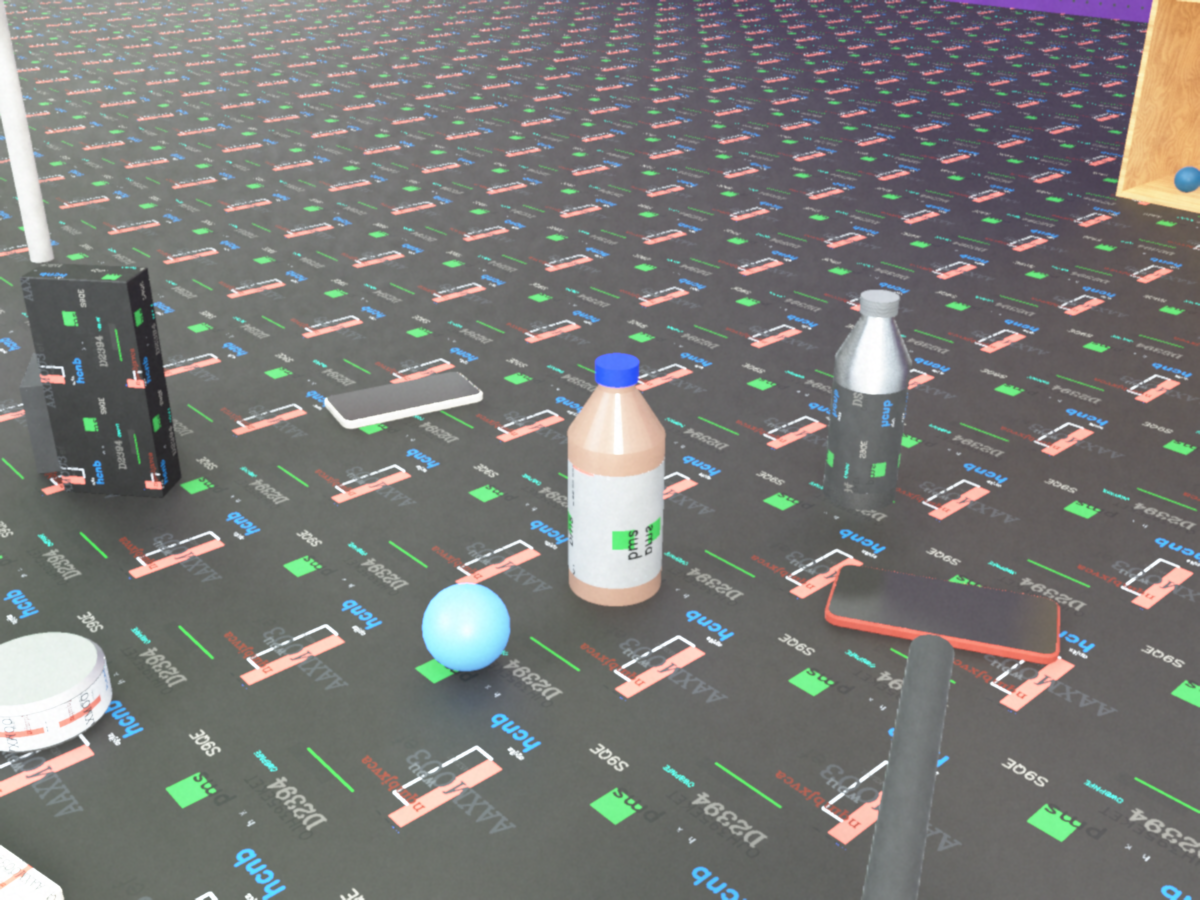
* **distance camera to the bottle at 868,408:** 39.3 inches.
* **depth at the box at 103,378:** 39.6 inches.
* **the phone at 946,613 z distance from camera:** 34.9 inches.
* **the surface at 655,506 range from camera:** 34.9 inches.
